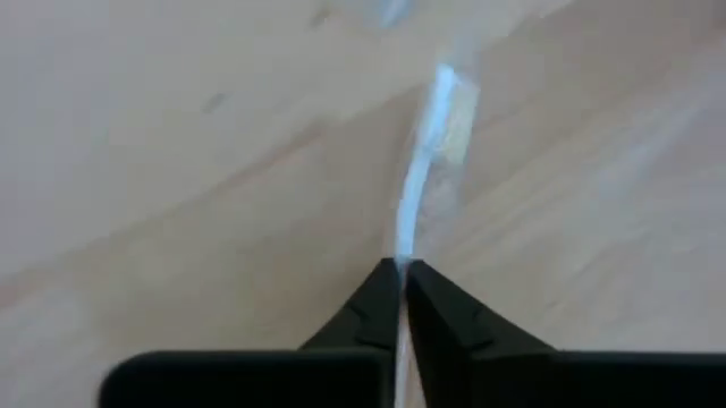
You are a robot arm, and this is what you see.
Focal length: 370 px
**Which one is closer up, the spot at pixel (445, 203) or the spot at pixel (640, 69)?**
the spot at pixel (445, 203)

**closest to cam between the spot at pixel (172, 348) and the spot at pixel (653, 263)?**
the spot at pixel (172, 348)

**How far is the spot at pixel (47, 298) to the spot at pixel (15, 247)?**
~0.017m

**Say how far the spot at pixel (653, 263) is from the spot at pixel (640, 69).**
~0.088m

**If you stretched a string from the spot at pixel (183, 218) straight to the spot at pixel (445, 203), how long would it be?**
~0.089m

